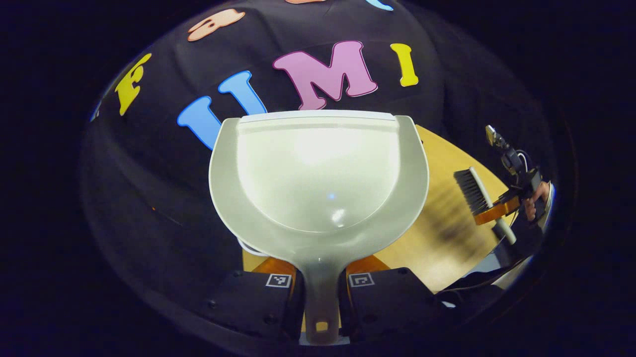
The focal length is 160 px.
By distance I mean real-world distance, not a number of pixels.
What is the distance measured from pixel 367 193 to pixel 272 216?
9.1 cm

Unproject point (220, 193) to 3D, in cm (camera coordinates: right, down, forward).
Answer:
(-8.1, 1.2, 11.5)

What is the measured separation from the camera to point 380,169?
0.144 meters

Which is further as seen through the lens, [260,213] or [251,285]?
[260,213]

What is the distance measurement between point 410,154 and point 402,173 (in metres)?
0.023

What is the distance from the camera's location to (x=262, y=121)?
5.45 inches

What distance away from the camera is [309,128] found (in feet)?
0.468

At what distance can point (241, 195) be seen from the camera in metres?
0.135

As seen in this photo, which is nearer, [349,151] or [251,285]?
[251,285]

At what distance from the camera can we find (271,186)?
142mm

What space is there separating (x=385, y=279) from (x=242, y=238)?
0.101 metres

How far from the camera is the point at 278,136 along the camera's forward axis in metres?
0.143

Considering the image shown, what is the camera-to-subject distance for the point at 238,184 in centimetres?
13.7

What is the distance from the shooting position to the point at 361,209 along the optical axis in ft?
0.462

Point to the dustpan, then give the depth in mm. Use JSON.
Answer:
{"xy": [318, 183], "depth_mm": 143}

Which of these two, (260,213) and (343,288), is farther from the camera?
(260,213)

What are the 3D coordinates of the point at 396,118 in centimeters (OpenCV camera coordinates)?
(8.4, -7.7, 14.3)

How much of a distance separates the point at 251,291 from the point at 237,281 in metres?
0.012

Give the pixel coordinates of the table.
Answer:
(442, 237)
